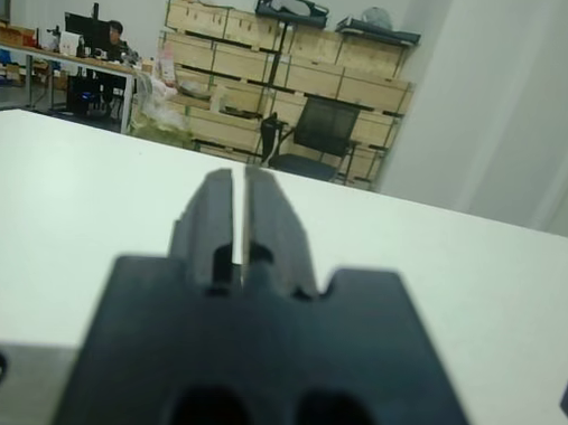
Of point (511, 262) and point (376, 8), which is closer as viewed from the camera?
point (511, 262)

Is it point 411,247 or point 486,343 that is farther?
point 411,247

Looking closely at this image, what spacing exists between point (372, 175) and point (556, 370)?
2.74 m

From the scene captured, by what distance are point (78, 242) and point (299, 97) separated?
113.08 inches

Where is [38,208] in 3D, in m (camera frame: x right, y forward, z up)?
(-0.261, 0.320, 0.004)

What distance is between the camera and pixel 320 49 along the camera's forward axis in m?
2.83

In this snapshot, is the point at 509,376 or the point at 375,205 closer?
the point at 509,376

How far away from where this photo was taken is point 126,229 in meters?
0.33

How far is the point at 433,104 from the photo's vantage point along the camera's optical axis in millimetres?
2506

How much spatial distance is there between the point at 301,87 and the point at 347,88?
0.40m

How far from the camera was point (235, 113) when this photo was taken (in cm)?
301.4

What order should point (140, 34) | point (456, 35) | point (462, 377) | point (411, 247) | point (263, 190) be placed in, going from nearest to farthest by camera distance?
1. point (263, 190)
2. point (462, 377)
3. point (411, 247)
4. point (456, 35)
5. point (140, 34)

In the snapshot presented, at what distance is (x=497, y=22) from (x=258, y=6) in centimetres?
170.7

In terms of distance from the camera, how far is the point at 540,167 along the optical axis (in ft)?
8.00

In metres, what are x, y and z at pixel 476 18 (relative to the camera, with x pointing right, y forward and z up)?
(1.234, 2.254, 1.256)

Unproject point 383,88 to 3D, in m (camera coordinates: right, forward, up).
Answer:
(0.766, 2.667, 0.964)

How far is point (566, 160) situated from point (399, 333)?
9.798ft

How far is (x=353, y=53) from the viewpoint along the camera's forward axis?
277.3 centimetres

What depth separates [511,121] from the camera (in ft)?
7.83

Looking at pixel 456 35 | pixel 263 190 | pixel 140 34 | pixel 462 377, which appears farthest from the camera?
pixel 140 34

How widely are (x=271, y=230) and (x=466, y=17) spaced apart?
9.124 ft

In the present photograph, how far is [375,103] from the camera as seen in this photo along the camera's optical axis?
272.5 centimetres

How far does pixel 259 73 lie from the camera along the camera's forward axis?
2.90m
